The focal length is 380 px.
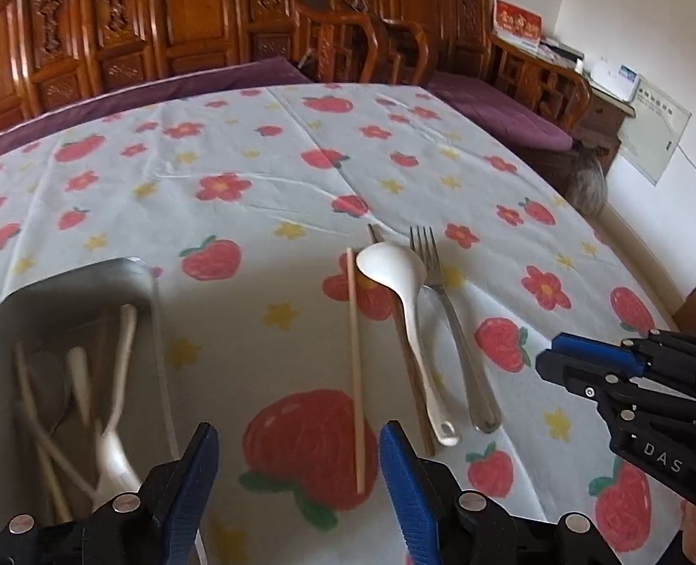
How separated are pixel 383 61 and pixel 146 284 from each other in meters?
0.723

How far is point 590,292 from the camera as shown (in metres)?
0.343

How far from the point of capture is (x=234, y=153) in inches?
16.11

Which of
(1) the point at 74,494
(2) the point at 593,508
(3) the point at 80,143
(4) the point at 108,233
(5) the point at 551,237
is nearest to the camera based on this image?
(1) the point at 74,494

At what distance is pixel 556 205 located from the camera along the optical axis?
1.494ft

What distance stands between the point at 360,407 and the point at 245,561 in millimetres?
114

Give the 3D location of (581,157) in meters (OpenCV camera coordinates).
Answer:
(1.067, -0.597, 1.395)

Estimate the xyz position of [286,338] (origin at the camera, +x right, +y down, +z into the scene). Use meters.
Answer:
(-0.041, 0.038, 0.248)

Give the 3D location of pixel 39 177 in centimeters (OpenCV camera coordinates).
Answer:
(-39.8, -16.1, 36.1)

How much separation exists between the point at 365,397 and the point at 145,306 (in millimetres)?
162

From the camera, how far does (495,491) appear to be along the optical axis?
0.637 feet

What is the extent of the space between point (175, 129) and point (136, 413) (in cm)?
40.7

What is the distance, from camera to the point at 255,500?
0.173 m

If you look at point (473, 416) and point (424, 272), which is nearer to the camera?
point (473, 416)

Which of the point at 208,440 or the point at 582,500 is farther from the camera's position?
the point at 582,500

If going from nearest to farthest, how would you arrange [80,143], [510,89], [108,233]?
[108,233], [80,143], [510,89]

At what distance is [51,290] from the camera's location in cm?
19.2

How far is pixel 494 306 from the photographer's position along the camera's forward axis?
0.985ft

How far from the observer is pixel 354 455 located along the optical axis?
0.657 ft

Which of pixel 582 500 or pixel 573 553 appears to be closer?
pixel 573 553

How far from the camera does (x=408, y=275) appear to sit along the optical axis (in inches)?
10.66

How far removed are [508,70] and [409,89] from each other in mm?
923

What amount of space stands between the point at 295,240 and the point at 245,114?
299 millimetres
